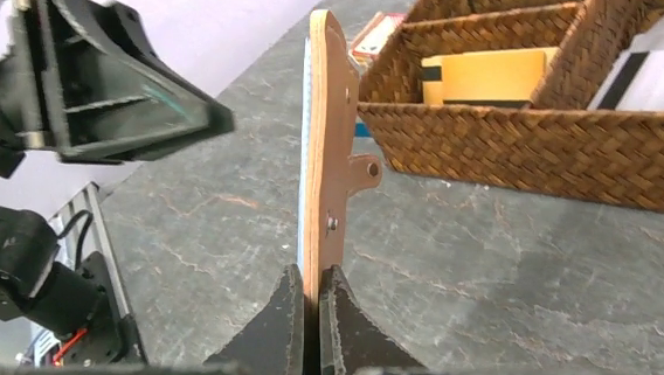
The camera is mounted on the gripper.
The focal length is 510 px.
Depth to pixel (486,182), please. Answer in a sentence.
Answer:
The camera sees pixel (486,182) at a depth of 36.9 centimetres.
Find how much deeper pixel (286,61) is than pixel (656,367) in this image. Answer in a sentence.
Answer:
Pixel (286,61) is farther from the camera than pixel (656,367) by 45.3 centimetres.
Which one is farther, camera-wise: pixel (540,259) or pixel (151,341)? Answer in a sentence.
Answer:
Of pixel (540,259) and pixel (151,341), the more distant from the viewpoint is pixel (151,341).
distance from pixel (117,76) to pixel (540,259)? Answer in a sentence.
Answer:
Going straight from pixel (117,76) to pixel (540,259) covers 27.1 centimetres.
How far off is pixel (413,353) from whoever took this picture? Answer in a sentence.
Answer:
From where the picture was taken, pixel (413,353) is about 31.5 centimetres away.
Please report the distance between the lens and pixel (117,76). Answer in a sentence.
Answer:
The distance from the camera to pixel (117,76) is 27.6 centimetres.
